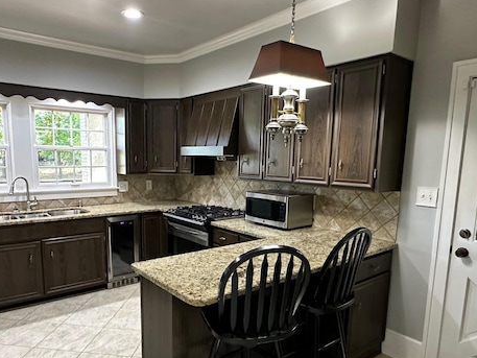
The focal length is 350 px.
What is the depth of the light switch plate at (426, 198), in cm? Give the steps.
Edges: (416, 197), (437, 197)
Physical span ≈ 15.0 cm
Span in the image = 437 - 416 = 21 px
Depth = focal length · physical span / span in the image = 350 · 15.0 / 21 = 250.0 cm
